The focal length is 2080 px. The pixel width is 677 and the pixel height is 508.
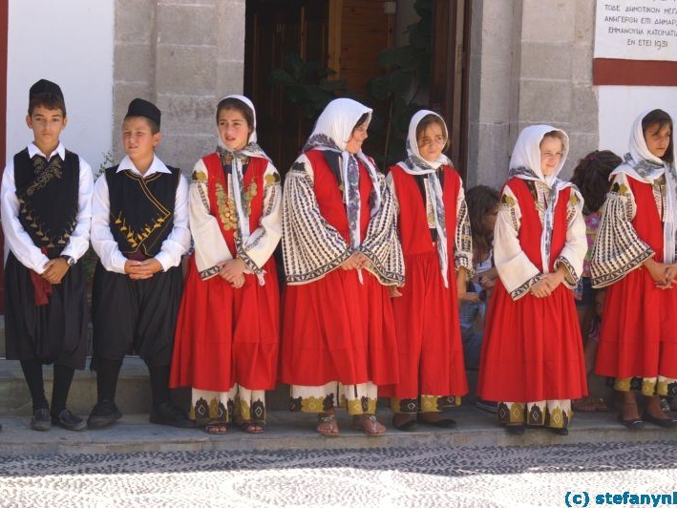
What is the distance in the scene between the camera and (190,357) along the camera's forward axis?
1064 cm

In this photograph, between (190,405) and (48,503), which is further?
(190,405)

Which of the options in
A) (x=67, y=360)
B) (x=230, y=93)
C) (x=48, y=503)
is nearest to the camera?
(x=48, y=503)

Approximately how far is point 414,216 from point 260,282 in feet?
3.21

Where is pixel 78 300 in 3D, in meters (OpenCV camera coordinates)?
(-1.29, 0.23, 10.30)

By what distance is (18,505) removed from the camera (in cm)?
826

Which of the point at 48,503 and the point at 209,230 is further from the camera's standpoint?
the point at 209,230

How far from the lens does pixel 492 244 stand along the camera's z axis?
12.4 meters

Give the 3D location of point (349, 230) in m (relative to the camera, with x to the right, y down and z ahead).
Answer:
(0.06, -0.12, 10.64)

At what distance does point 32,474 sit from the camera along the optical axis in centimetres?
915

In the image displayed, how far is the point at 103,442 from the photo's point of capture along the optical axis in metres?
9.98

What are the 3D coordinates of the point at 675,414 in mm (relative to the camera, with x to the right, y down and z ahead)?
(1995, 952, 12286)

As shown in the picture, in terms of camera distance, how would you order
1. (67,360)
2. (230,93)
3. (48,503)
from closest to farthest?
(48,503)
(67,360)
(230,93)

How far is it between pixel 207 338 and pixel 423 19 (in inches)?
247

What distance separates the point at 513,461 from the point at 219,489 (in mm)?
2025

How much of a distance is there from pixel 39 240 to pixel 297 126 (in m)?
9.48

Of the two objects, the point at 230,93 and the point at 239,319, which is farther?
the point at 230,93

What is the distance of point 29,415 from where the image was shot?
10792 mm

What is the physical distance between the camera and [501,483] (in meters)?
9.56

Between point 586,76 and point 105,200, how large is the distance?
497 centimetres

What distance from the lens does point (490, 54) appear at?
14.3 meters

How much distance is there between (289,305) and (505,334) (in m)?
1.24

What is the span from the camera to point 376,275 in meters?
10.7
